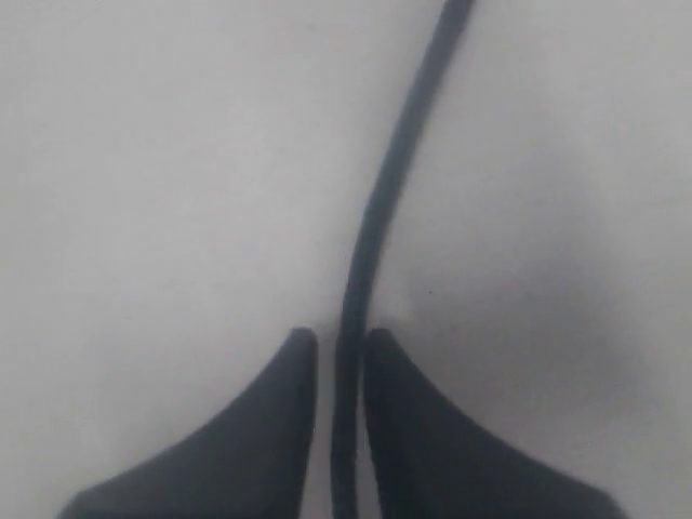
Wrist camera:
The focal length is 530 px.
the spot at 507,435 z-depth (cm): 13
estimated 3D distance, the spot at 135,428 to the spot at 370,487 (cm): 6
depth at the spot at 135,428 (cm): 14
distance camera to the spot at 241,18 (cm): 14
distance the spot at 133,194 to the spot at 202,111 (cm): 3
